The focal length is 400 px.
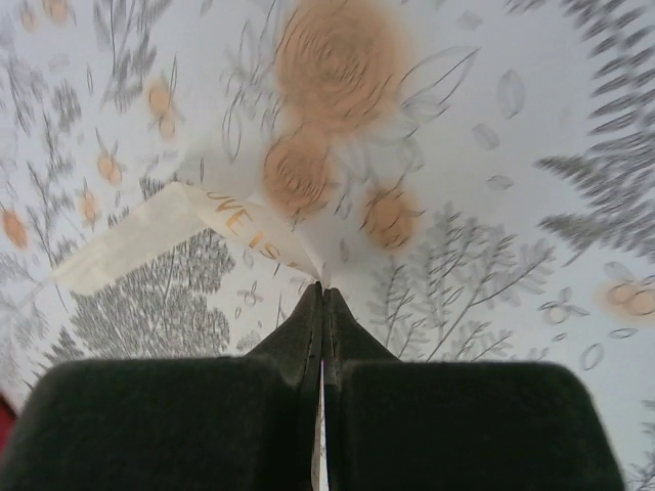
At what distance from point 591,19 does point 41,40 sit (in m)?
0.21

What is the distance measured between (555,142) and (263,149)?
0.10m

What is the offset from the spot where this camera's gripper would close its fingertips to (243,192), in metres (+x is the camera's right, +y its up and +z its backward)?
(-0.034, 0.040, -0.016)

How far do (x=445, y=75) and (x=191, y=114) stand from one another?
0.10 meters

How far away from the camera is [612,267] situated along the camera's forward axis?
124 mm

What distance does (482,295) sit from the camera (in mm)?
142

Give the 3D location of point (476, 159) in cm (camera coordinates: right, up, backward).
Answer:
(4.7, 2.7, -12.9)

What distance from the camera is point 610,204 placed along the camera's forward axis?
0.391ft

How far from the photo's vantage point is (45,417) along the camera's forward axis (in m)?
0.03

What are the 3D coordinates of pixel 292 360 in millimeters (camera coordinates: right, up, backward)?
(-7, -23, -80)

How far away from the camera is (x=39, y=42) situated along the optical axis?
0.588ft

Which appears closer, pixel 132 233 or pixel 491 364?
pixel 491 364

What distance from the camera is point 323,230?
15.7 cm

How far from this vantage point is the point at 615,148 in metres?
0.11

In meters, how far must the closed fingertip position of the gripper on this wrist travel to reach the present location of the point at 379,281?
0.02

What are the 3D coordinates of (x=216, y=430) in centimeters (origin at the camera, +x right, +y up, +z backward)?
(-0.9, -1.4, -3.1)

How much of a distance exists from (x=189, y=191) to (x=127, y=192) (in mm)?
38

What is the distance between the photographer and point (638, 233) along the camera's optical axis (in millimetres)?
119

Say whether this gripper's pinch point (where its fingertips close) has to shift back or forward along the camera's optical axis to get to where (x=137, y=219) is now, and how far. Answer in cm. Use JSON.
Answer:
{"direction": "forward", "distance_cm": 4.3}

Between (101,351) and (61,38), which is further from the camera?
(101,351)

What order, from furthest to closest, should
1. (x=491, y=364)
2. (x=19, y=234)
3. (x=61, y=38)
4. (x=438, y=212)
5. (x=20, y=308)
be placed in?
(x=20, y=308)
(x=19, y=234)
(x=61, y=38)
(x=438, y=212)
(x=491, y=364)

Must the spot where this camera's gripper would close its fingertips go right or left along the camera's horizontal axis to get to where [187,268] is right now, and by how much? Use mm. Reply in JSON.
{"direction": "left", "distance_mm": 65}

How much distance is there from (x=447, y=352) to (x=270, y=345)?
0.295ft

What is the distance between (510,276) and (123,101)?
0.17 metres

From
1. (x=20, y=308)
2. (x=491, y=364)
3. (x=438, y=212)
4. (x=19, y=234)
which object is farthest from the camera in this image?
(x=20, y=308)

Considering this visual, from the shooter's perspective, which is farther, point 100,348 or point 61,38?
point 100,348

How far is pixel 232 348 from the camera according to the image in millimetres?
196
